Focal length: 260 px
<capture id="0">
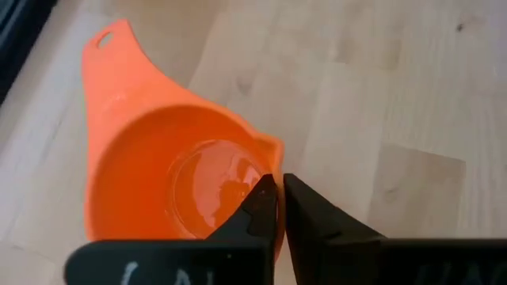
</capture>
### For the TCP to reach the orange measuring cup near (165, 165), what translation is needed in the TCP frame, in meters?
Left 0.054 m; up 0.003 m; forward 0.018 m.

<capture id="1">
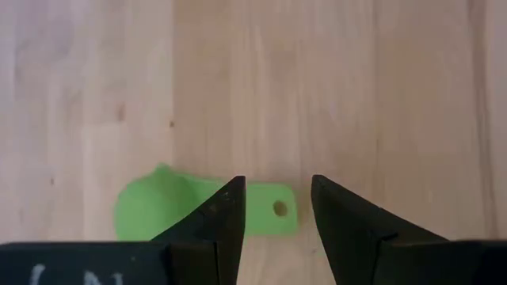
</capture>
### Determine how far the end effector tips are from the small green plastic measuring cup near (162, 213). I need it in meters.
~0.103 m.

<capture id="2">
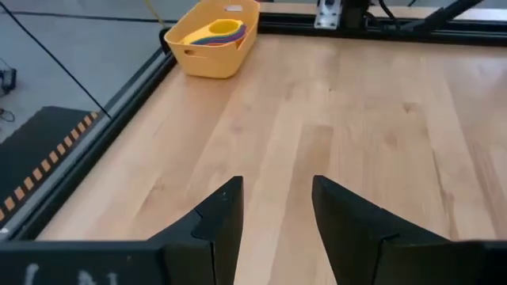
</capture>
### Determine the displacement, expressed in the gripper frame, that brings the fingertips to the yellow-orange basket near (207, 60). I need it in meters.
Left 0.100 m; up 0.041 m; forward 0.403 m.

